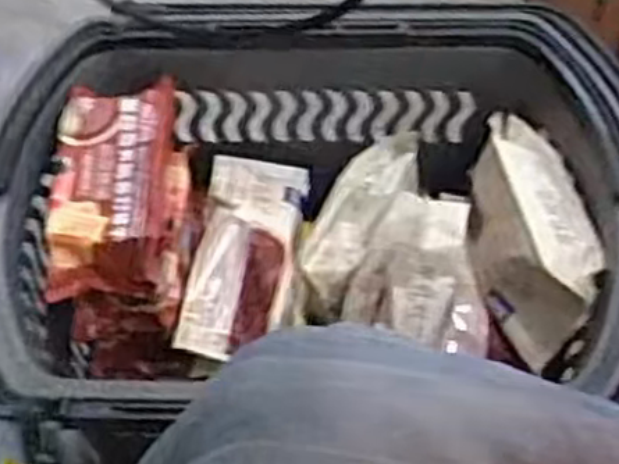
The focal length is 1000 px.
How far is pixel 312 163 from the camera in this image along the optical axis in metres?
0.905

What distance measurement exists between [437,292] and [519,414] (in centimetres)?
26.9

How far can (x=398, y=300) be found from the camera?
763mm

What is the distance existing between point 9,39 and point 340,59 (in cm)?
62.5

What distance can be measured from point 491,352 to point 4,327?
14.18 inches

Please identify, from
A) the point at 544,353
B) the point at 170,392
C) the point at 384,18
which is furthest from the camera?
the point at 384,18

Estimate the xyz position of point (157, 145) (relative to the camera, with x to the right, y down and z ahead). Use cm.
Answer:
(-11.5, -6.6, 75.8)

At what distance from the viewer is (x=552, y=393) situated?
21.33 inches

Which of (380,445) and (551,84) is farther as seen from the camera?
(551,84)

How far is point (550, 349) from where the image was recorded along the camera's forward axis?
73.6 cm

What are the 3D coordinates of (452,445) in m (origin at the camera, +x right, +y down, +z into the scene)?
(0.069, 0.102, 0.483)

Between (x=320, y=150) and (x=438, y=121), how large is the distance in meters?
0.106

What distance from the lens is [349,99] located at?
0.866m

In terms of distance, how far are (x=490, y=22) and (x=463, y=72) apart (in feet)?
0.152

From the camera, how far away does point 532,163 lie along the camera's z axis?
787 mm

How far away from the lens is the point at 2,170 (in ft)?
2.379

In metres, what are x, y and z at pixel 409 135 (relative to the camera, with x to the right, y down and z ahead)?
(0.087, -0.085, 0.892)

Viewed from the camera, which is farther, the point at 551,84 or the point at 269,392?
the point at 551,84

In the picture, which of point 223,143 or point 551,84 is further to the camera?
point 223,143

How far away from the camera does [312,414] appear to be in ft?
1.526

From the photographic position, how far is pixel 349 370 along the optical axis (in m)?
0.481

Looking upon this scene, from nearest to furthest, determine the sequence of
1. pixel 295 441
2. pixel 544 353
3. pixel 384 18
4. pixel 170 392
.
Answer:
pixel 295 441, pixel 170 392, pixel 544 353, pixel 384 18

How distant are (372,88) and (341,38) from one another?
0.065 metres
